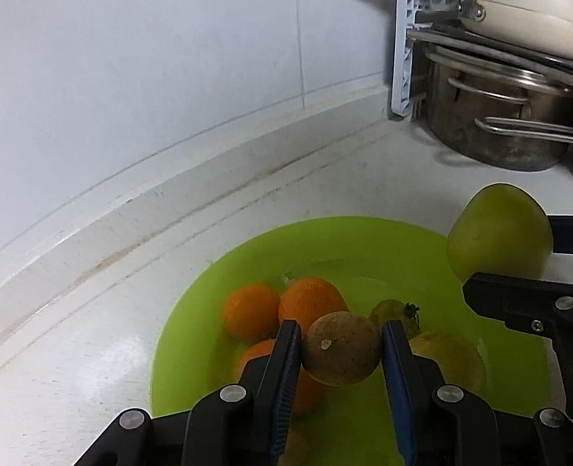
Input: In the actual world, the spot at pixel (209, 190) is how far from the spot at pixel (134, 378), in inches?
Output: 7.1
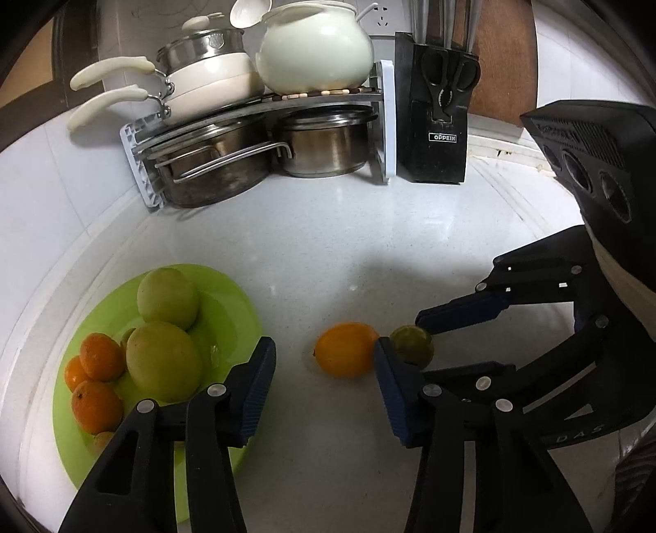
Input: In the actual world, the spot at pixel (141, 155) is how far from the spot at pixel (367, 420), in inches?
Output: 17.8
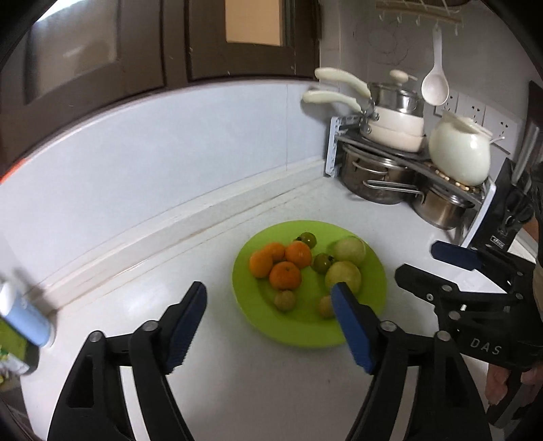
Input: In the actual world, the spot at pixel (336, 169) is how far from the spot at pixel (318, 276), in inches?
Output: 13.8
